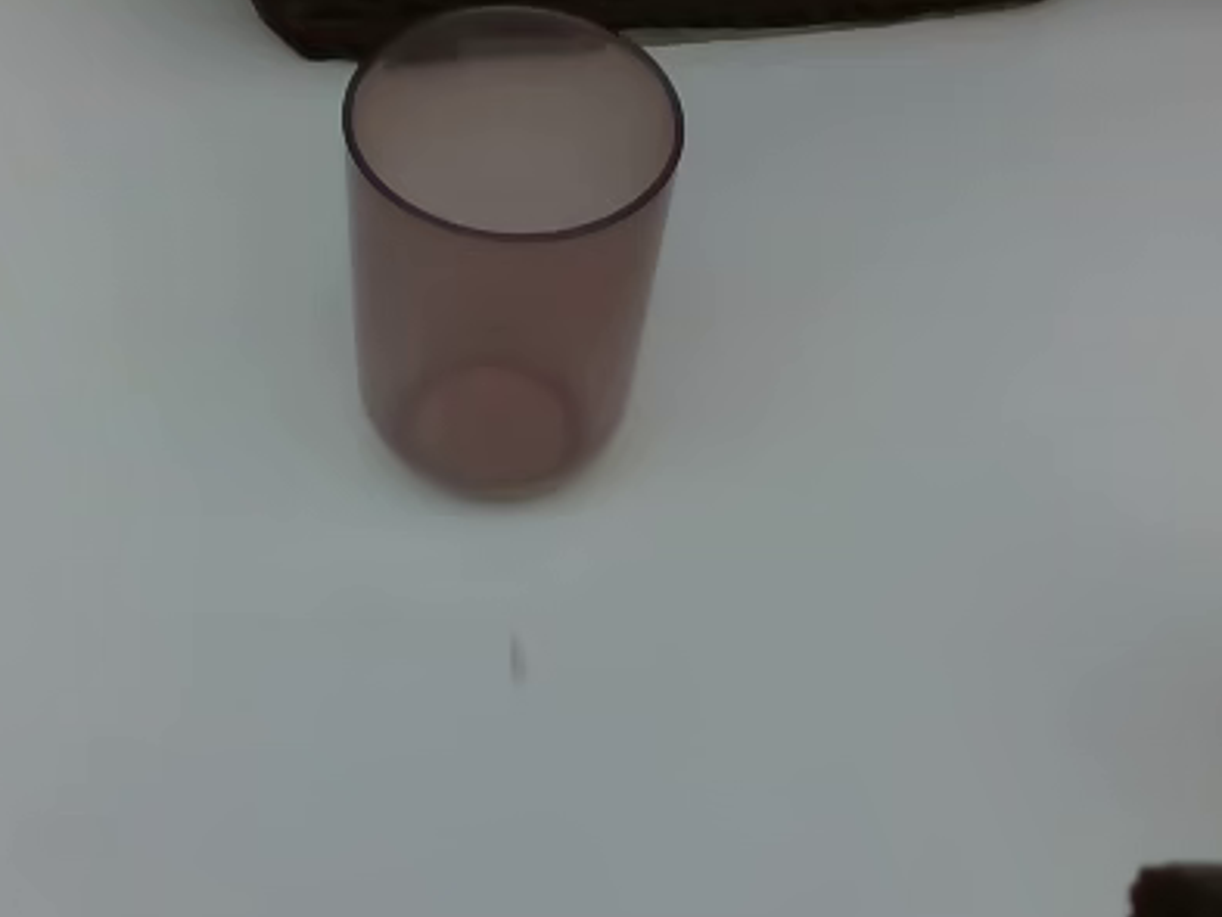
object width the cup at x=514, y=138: 6.1cm
